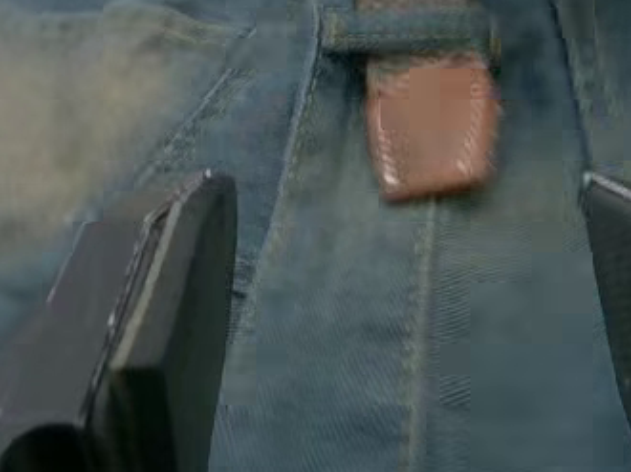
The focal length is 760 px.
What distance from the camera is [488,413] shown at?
0.494ft

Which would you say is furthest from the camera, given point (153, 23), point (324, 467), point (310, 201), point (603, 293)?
point (153, 23)

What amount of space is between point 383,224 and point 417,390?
0.046 meters

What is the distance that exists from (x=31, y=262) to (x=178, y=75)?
76 millimetres

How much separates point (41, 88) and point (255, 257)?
0.115m

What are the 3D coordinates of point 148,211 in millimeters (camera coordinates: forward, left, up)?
(75, 17, 3)

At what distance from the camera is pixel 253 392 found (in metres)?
0.161

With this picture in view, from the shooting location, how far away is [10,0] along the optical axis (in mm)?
291

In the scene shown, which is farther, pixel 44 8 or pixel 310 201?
pixel 44 8

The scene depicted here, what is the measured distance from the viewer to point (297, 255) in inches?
7.22

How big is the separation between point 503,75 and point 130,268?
167mm

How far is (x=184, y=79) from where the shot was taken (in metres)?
0.237

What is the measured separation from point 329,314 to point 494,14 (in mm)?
116

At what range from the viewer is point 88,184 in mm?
216

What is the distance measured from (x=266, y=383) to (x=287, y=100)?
91 mm

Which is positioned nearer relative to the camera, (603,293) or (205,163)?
(603,293)

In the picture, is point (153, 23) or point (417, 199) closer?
point (417, 199)

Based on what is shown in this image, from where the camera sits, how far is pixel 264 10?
0.249 meters

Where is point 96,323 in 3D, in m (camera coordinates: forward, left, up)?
(0.063, 0.018, -0.007)

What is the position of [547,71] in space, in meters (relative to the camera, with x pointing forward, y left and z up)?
(0.210, -0.066, 0.047)

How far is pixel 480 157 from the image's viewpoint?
187 mm

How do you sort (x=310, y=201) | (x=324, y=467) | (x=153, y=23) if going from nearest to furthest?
1. (x=324, y=467)
2. (x=310, y=201)
3. (x=153, y=23)

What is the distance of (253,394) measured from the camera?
0.527ft
